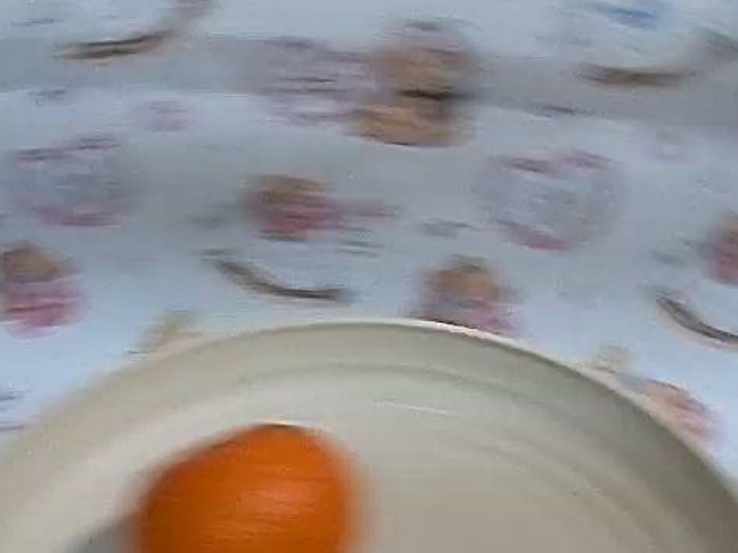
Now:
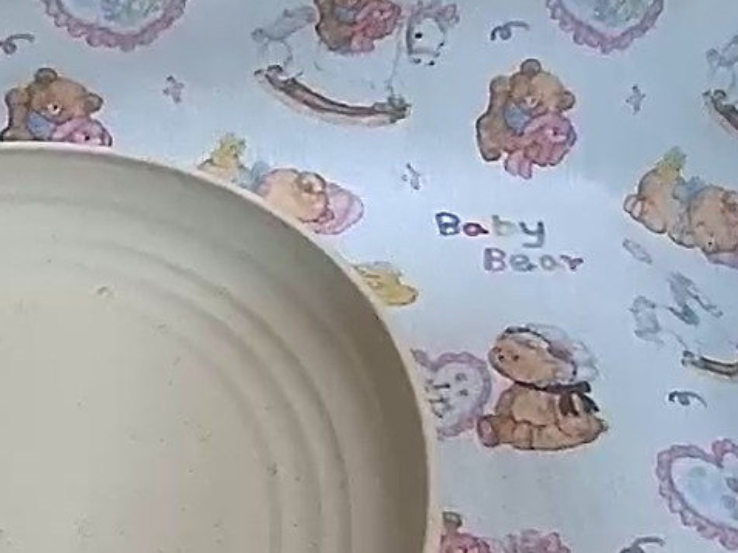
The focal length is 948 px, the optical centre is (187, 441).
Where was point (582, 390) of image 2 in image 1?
out of view
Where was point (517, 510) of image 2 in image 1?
out of view
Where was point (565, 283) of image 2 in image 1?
out of view
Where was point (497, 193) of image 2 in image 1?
out of view
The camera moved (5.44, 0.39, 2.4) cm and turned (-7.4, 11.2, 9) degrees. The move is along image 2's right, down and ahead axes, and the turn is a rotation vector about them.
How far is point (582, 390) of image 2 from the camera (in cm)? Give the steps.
In image 1: out of view, so can't triangulate
Depth by eye ~ 20.0 cm
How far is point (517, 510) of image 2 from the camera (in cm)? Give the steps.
In image 1: out of view, so can't triangulate
Depth by eye ~ 18.3 cm
